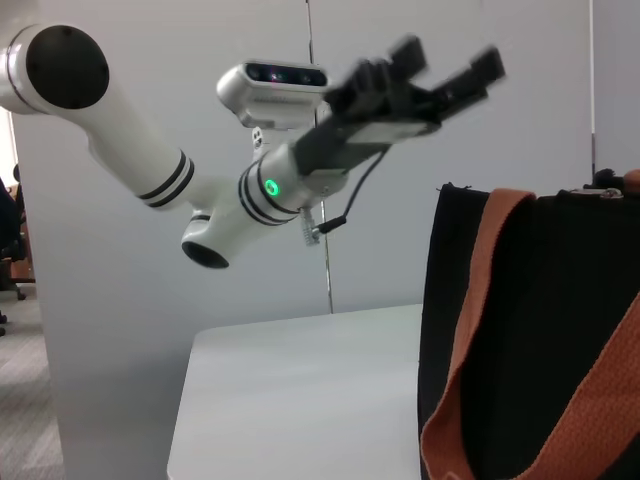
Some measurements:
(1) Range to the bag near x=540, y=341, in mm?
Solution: 285 millimetres
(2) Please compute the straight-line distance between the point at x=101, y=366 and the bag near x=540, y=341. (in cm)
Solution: 69.0 centimetres
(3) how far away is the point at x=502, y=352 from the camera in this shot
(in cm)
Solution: 30.5 centimetres
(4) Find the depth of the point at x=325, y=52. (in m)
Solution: 0.826 metres
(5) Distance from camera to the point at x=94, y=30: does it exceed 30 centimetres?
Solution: yes
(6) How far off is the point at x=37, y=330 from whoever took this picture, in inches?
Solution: 137.6 inches
